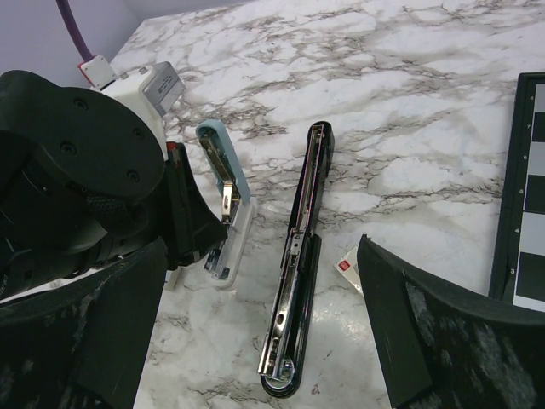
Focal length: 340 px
<question>Work out whether the point at [338, 259] or the point at [358, 136] is the more distant one.</question>
<answer>The point at [358, 136].</answer>
<question>Work out whether the point at [491, 288] or the point at [530, 25] is the more distant one.</question>
<answer>The point at [530, 25].</answer>
<question>Work out whether the point at [293, 383] or the point at [283, 182] is the more distant one.</question>
<answer>The point at [283, 182].</answer>
<question>Between the point at [530, 25] and the point at [338, 259], what's the distance? (Unit: mm) No need to be exact. Say it as you would aloud.</question>
<answer>Three hundred fifty-eight millimetres.</answer>
<question>How much distance lies between the point at [283, 182] and the point at [358, 136], point to point? (Unit: mm) No need to be exact. Say it as you would aloud.</question>
<answer>One hundred four millimetres.</answer>
<question>What is the distance between the camera and the point at [183, 275]? (Unit: mm) No need to be exact. Say it as you would aloud.</question>
<answer>Three hundred ninety-one millimetres.</answer>
